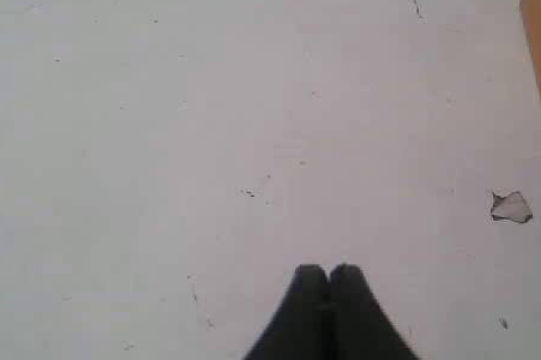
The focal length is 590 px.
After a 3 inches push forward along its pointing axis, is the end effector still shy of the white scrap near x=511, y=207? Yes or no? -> yes
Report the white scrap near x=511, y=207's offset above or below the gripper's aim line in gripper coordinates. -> 2.5 inches down
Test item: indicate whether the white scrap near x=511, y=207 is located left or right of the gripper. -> right
